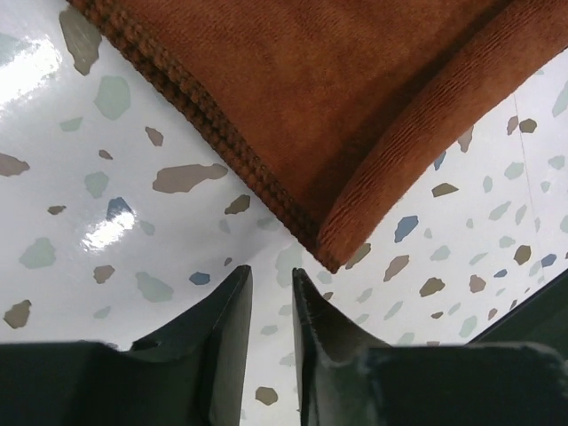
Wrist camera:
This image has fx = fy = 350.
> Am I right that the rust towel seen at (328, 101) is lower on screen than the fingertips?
no
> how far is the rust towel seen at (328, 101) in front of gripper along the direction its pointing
roughly 5.3 centimetres
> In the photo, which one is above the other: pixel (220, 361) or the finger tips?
the finger tips
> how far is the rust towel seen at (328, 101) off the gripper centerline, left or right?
right: 2.5 centimetres
